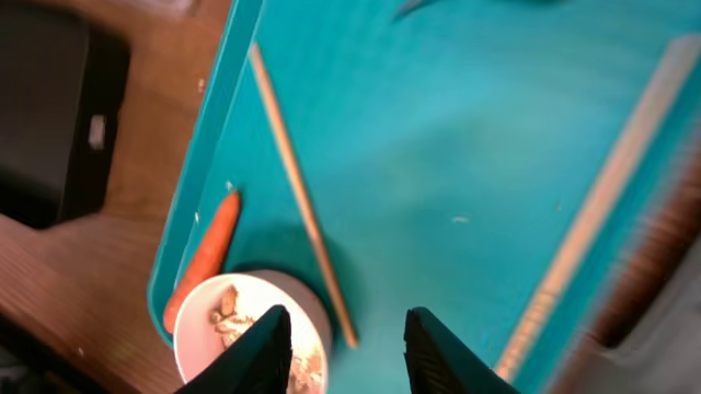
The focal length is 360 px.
The z-distance from the camera to the spot at column 638, row 77 is 8 inches.
In the real scene, the spot at column 127, row 367 and the spot at column 621, row 314 are separated by 16 inches, point to point.
The spot at column 449, row 305 lies at roughly 10 inches from the camera.
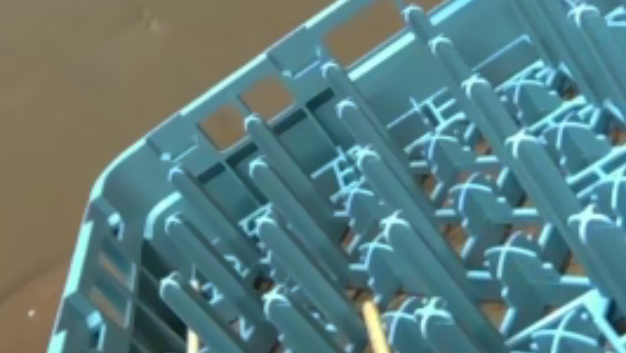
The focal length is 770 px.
The z-distance from the camera to the spot at column 281, row 175 is 19 inches.
In the real scene, the spot at column 544, row 45 and the spot at column 50, row 109 are separated by 16 inches, point to point.
The spot at column 283, row 175 lies at roughly 19 inches from the camera.
